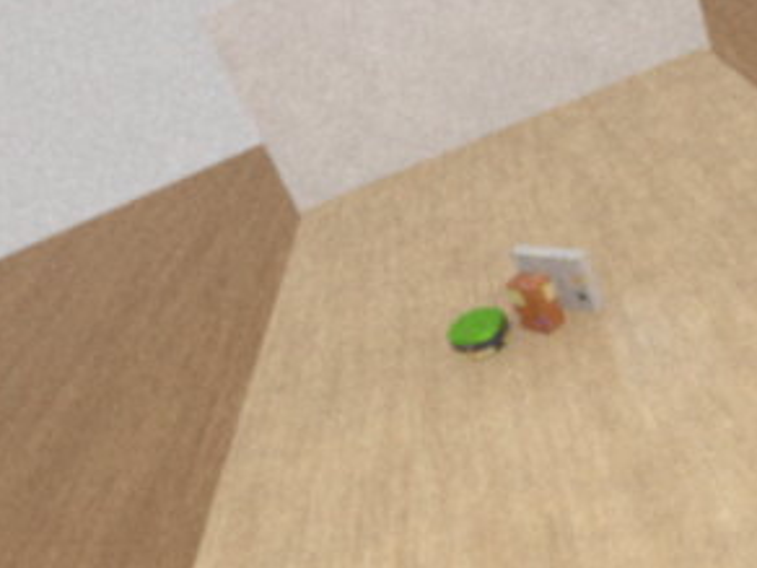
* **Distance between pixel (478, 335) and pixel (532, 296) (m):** 0.09
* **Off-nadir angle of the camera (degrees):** 66
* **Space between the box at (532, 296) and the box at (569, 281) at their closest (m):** 0.02
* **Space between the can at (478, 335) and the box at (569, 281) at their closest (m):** 0.06
